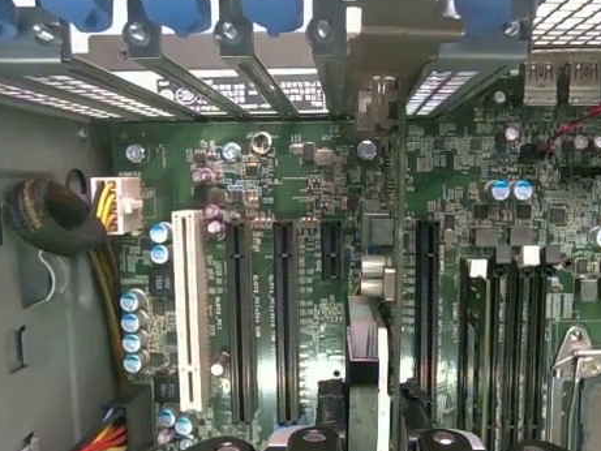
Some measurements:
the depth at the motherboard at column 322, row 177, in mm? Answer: 223 millimeters, roughly.
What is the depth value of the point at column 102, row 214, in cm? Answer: It's 20.2 centimeters away.
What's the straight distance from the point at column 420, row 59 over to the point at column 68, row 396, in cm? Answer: Roughly 18.2 centimeters.
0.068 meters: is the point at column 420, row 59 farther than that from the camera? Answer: Yes.
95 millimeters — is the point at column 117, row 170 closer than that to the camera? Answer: No.
